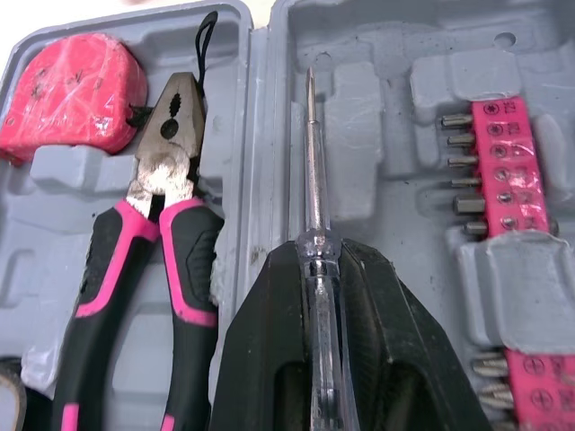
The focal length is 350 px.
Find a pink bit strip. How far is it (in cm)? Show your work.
Location: (507, 153)
Edge pixels: (478, 171), (537, 162)
Size in the image = √((537 - 478)² + (171 - 162)²) = 60 px
Real size ≈ 1.7 cm
Distance = focal length × real size / size in the image = 350 × 1.7 / 60 = 9.9 cm
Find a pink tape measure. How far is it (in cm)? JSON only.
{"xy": [72, 94], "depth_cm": 14.8}
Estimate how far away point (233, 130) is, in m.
0.130
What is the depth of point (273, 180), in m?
0.118
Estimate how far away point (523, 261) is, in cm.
9.7
